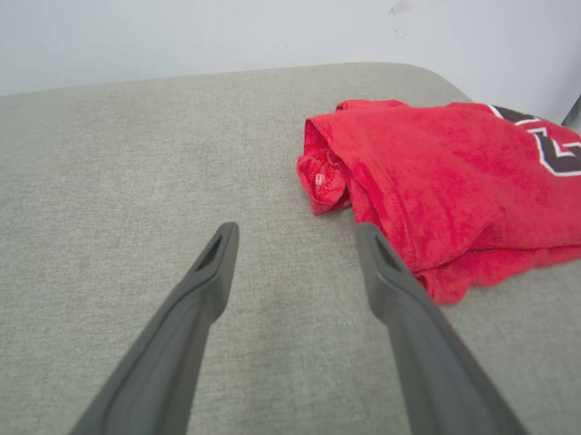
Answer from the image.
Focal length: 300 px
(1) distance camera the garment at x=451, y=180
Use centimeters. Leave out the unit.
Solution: 16.7
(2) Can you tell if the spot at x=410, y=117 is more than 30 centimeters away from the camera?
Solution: No
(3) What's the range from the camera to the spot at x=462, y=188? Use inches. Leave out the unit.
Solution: 6.5
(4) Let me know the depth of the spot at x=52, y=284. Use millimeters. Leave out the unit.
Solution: 161
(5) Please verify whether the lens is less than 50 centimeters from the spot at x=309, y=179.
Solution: Yes
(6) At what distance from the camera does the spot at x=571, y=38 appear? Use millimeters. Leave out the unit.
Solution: 574
